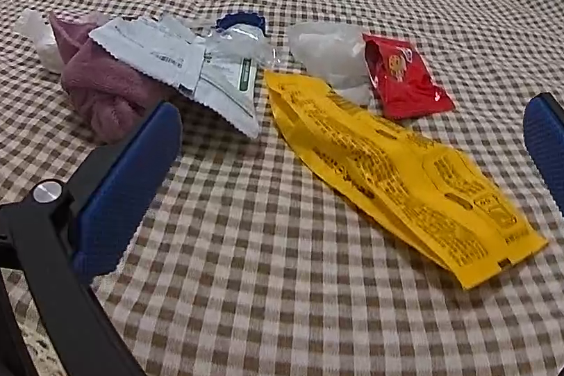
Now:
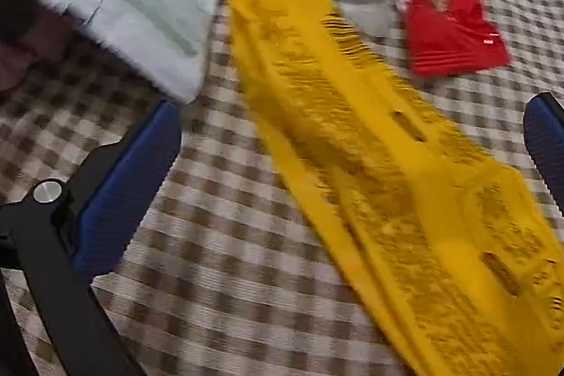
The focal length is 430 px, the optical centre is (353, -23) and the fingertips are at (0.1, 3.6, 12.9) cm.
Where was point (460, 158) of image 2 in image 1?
[420, 144]
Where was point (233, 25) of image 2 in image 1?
[271, 99]
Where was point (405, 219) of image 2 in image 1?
[392, 178]
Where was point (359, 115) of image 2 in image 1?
[356, 132]
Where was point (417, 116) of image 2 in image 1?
[391, 130]
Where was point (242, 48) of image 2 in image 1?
[279, 111]
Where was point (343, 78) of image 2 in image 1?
[344, 119]
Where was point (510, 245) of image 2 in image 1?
[461, 188]
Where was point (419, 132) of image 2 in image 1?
[393, 136]
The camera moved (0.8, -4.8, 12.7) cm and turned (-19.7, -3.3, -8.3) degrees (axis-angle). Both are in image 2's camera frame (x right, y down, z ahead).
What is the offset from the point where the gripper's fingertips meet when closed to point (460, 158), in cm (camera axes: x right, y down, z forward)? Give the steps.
Match in image 1: (420, 144)
Lens distortion: significant, but it mostly cancels in the depth
With the camera's turn undone = (420, 144) rotated by (19.7, 3.3, 8.3) degrees = (427, -1)
Disparity in y = -1 - 158 = -159 px
Pixels from centre = -1 - (-23) = 22 px
Depth = (focal length * move down - pixels from centre * move ahead) / disparity = (430 * (-4.8) - 22 * 12.7) / (-159) = (-2064 - 279.4) / (-159) = -2343.4 / (-159) = 14.7 cm
Right of the camera ~ 4.0 cm
Down from the camera ~ 6.7 cm
From the fingertips = (right, down, depth) - fingertips = (4.0, 6.7, 14.7) - (0.1, 3.6, 12.9) = (3.9, 3.1, 1.8) cm
Is that point where the fingertips would close? no
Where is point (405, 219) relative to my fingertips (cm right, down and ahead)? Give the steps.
Match in image 1: (392, 178)
Lens distortion: significant, but it mostly cancels in the depth
With the camera's turn undone = (392, 178) rotated by (19.7, 3.3, 8.3) degrees = (396, 23)
Disparity in y = 23 - 219 = -196 px
Pixels from centre = 23 - (-23) = 46 px
Depth = (focal length * move down - pixels from centre * move ahead) / disparity = (430 * (-4.8) - 46 * 12.7) / (-196) = (-2064 - 584.2) / (-196) = -2648.2 / (-196) = 13.5 cm
Right of the camera ~ 1.8 cm
Down from the camera ~ 8.6 cm
From the fingertips = (right, down, depth) - fingertips = (1.8, 8.6, 13.5) - (0.1, 3.6, 12.9) = (1.7, 5.0, 0.6) cm
Is that point where the fingertips would close? no
